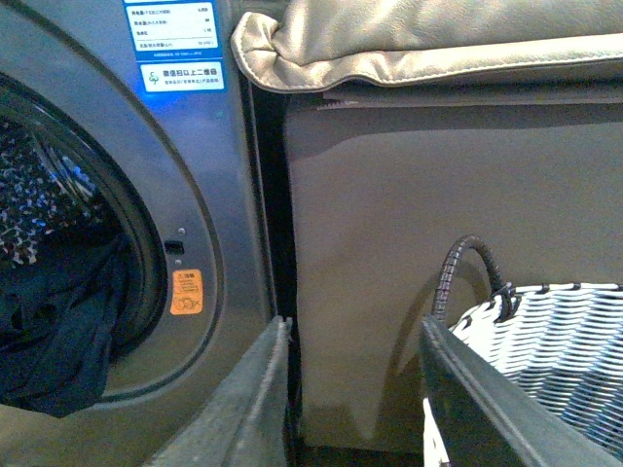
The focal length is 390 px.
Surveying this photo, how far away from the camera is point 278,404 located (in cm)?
8.8

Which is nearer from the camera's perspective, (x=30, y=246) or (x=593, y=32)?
(x=593, y=32)

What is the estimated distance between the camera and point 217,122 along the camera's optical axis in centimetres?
31.3

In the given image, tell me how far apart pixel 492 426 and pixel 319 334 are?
40.3 centimetres

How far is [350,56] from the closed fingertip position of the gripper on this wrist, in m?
0.238

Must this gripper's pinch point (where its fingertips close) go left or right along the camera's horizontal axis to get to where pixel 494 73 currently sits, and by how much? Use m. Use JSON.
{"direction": "right", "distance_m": 0.121}

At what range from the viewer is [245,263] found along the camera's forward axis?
15.29 inches

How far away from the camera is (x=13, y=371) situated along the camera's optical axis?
429 mm

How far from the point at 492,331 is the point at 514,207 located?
123 millimetres

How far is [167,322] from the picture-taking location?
1.456 feet

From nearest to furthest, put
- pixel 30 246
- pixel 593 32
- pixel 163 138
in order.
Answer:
pixel 593 32
pixel 163 138
pixel 30 246

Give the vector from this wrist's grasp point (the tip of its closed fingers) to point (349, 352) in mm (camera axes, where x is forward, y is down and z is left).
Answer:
(367, 116, -38)

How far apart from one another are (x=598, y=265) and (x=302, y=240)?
0.945 feet

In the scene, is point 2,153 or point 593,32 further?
point 2,153

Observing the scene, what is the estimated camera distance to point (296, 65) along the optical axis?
0.279 meters

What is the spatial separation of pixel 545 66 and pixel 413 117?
9.6cm

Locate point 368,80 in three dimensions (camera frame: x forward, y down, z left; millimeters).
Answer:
(276, -113, -40)

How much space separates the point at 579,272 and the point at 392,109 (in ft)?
0.815

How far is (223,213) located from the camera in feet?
1.181

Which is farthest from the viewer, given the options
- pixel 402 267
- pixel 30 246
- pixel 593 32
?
pixel 30 246

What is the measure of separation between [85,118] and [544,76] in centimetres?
36.4

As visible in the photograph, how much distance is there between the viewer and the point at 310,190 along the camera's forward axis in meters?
0.364

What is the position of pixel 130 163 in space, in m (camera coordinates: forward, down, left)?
(0.344, -0.066, 0.161)

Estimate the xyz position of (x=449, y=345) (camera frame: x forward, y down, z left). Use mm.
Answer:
(83, 23, -29)

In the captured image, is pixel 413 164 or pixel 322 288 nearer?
pixel 413 164

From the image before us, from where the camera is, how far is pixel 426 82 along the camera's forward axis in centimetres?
29.5

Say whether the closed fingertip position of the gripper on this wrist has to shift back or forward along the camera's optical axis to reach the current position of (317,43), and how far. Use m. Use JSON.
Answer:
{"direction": "forward", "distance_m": 0.183}
